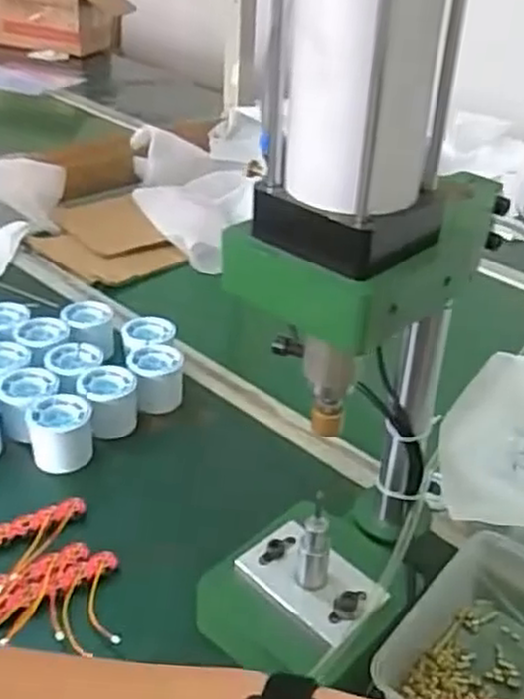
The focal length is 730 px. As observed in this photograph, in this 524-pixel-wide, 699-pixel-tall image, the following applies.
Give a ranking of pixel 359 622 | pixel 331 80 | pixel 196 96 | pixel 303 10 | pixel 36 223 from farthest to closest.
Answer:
pixel 196 96, pixel 36 223, pixel 359 622, pixel 331 80, pixel 303 10

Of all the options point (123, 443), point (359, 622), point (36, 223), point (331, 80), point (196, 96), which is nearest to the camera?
point (331, 80)

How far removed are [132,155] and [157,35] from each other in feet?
4.012

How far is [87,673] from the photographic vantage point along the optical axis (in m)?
0.340

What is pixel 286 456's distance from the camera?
0.748 meters

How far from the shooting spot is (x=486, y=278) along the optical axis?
1.108 meters

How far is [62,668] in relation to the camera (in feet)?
1.120

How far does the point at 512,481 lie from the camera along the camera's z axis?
57.9 centimetres

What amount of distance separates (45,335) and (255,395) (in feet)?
0.748

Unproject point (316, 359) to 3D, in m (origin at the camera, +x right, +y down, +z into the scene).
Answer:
(0.031, 0.006, 0.403)

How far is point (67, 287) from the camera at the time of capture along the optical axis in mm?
997

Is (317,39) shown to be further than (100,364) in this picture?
No

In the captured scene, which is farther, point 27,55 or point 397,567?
point 27,55

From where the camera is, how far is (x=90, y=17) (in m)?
2.348

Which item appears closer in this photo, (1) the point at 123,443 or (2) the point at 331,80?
(2) the point at 331,80

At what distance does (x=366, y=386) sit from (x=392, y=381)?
0.064ft

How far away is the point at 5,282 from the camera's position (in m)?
1.000

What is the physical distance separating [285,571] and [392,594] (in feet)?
0.258

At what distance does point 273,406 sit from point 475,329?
1.605ft

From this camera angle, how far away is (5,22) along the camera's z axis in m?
2.137

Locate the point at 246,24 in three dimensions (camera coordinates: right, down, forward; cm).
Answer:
(-3.1, -68.8, 155.1)

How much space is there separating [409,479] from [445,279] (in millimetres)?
223

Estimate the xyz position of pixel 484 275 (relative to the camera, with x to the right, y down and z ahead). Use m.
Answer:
(0.349, -0.115, 1.112)
